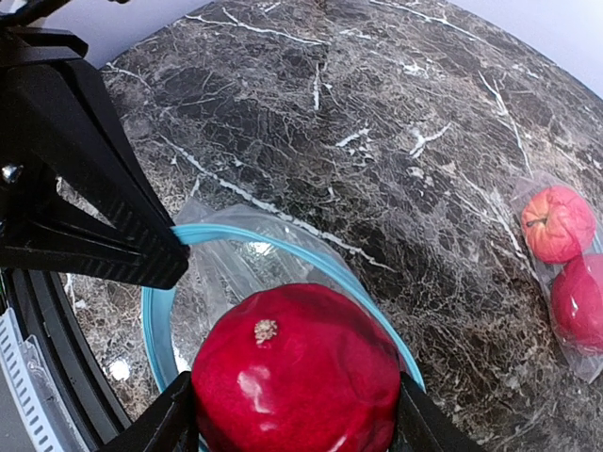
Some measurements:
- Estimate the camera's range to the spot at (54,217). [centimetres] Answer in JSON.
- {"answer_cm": 9.4}
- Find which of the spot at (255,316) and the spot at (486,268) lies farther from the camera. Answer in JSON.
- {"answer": "spot at (486,268)"}
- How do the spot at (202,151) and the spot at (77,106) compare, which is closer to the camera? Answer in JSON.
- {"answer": "spot at (77,106)"}
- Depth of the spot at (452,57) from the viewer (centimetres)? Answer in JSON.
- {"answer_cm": 35.2}
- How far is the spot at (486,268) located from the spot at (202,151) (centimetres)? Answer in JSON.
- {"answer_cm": 29.0}
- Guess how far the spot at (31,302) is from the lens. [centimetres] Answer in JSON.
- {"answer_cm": 25.9}
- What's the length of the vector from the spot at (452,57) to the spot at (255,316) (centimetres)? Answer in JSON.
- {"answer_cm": 42.9}
